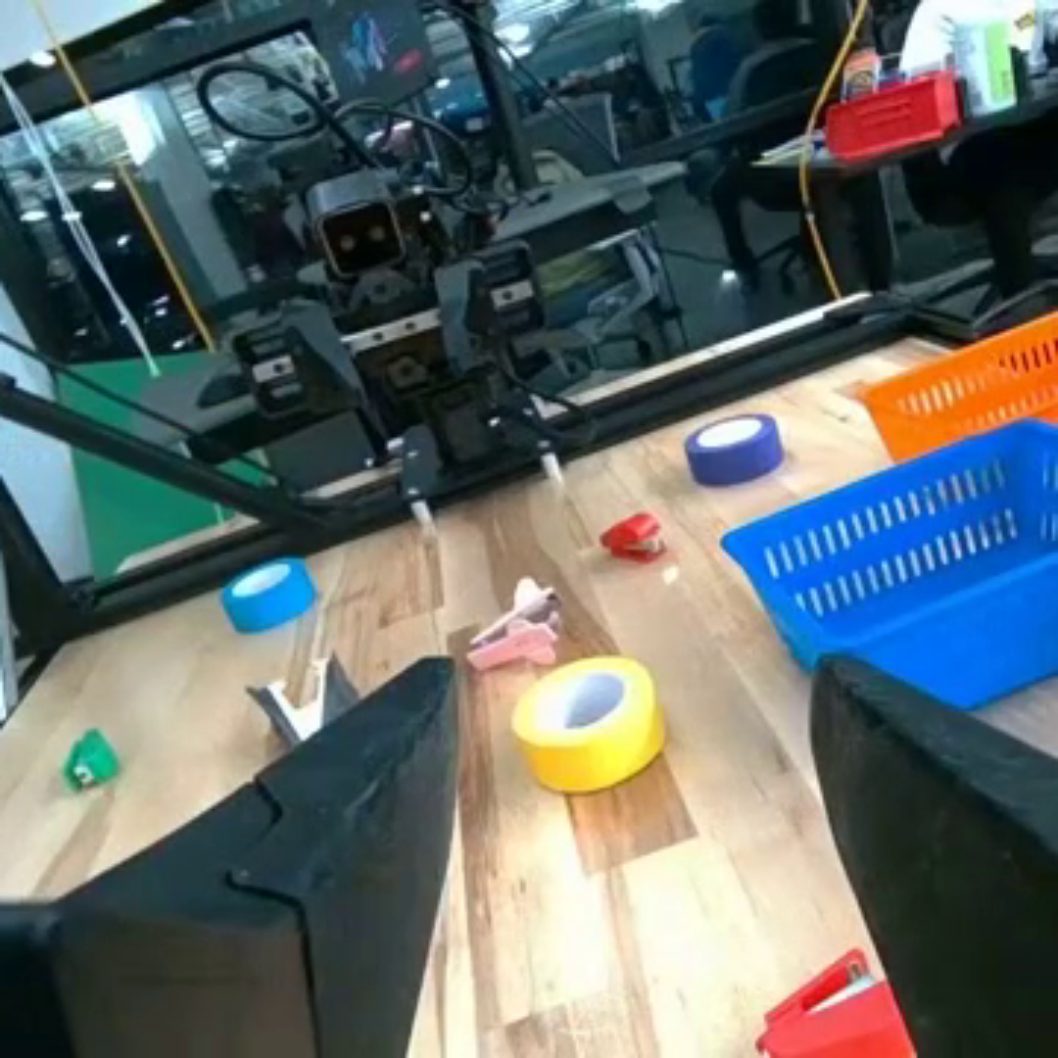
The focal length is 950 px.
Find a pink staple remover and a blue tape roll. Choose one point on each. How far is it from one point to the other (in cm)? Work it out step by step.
Pink staple remover: at (518, 636), depth ≈ 48.1 cm
Blue tape roll: at (268, 592), depth ≈ 64.0 cm
Offset in the image plane ≈ 17.6 cm
Depth offset = 64.0 - 48.1 = 15.9 cm
Distance = √(offset in the image plane² + depth offset²) = √(17.6² + 15.9²) = 23.7 cm
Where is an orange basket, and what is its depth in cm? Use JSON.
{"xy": [1047, 371], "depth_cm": 54.2}
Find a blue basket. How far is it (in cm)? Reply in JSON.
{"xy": [1015, 589], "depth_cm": 32.1}
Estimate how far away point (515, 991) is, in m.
0.30
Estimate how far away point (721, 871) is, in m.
0.32
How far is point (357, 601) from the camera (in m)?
0.64
